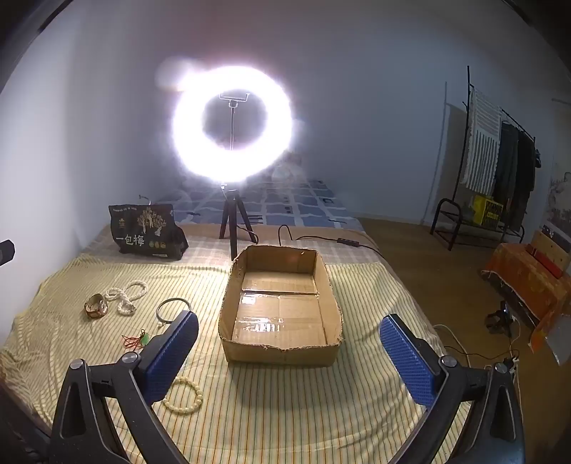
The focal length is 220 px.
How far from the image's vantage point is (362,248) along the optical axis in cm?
65.1

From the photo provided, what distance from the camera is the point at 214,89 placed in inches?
15.17

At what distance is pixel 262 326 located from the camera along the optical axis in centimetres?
35.6

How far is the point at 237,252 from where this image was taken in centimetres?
57.2

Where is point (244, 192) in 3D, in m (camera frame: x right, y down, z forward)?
(-0.239, -0.316, 1.194)

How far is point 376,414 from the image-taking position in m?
0.219

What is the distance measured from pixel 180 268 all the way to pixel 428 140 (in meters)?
2.201

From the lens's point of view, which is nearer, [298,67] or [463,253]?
[298,67]

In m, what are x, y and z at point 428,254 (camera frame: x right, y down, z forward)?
(1.065, 0.048, 1.420)

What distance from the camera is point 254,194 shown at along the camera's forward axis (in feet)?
3.779

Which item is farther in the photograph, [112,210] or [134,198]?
[134,198]

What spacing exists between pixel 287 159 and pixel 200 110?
0.843 metres

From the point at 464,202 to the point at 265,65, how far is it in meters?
2.378

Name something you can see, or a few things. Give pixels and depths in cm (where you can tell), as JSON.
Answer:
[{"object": "clothes rack", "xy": [500, 150]}, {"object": "open cardboard box", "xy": [282, 352], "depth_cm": 25.9}]

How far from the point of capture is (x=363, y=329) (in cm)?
36.6

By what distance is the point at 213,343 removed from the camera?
12.50 inches

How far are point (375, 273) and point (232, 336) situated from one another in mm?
374

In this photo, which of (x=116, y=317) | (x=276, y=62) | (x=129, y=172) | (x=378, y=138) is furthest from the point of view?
(x=378, y=138)
